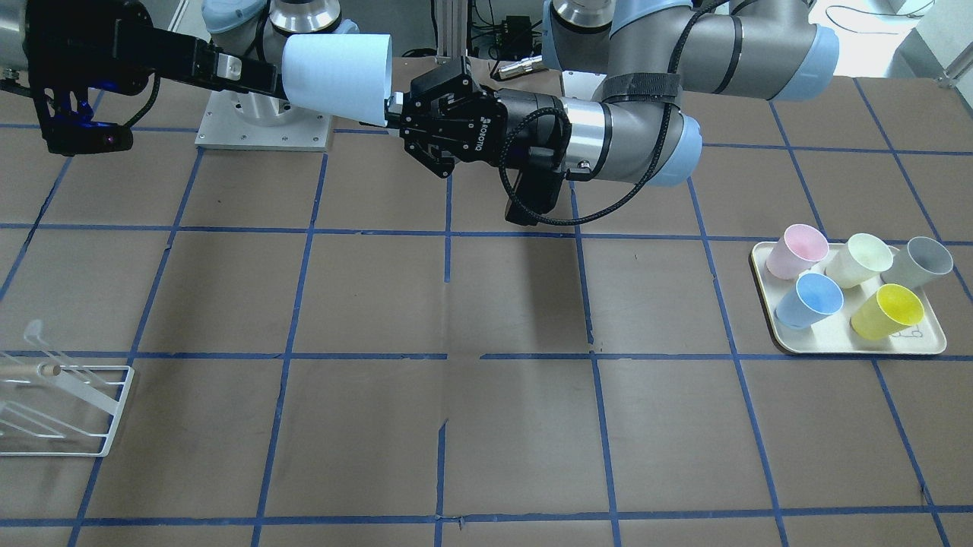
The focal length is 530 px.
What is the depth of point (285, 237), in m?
0.947
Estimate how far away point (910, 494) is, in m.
0.778
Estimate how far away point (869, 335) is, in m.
0.888
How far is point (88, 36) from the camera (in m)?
0.390
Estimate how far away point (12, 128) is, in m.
1.040
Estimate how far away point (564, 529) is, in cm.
73.4
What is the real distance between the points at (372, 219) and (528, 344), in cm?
37.2
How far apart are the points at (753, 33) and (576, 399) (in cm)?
54.5
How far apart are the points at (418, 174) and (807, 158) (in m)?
0.806
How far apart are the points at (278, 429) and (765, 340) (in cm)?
79.2
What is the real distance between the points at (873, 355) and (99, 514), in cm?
119.2
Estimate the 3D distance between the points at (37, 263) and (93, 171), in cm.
20.2
